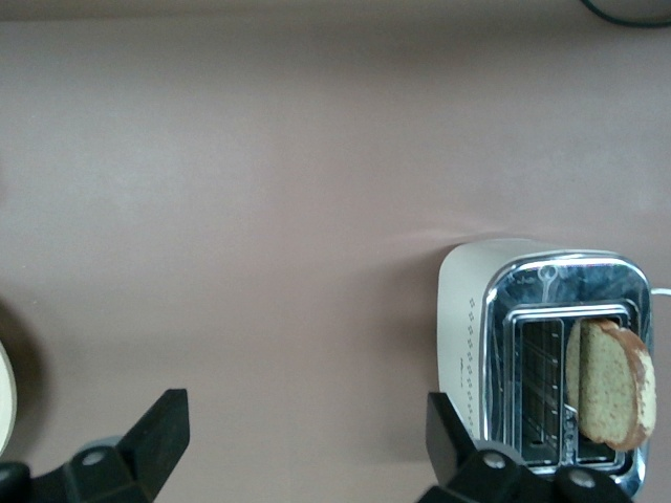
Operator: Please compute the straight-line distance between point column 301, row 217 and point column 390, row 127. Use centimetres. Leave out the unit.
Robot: 15.9
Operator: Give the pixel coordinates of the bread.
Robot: column 613, row 386
